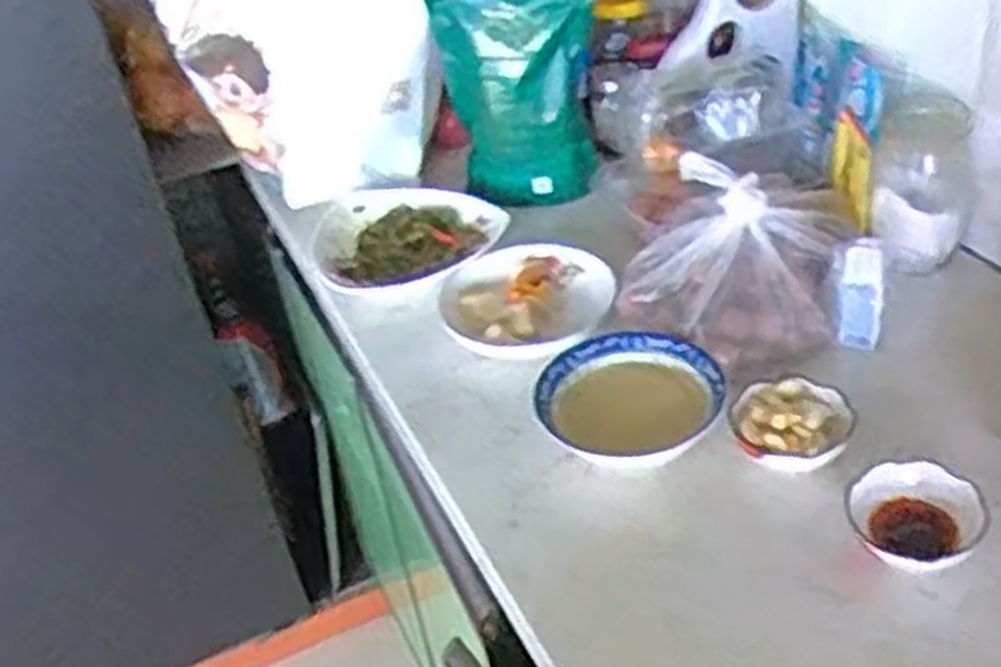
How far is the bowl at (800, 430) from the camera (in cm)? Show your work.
Edge pixels: (729, 423), (855, 423)
Real size ~ 10.0 cm
Size in pixels = 855 - 729 = 126 px
Focal length ~ 1090 px
Distance from the camera = focal length * real size / size in pixels = 1090 * 10.0 / 126 = 86.5 cm
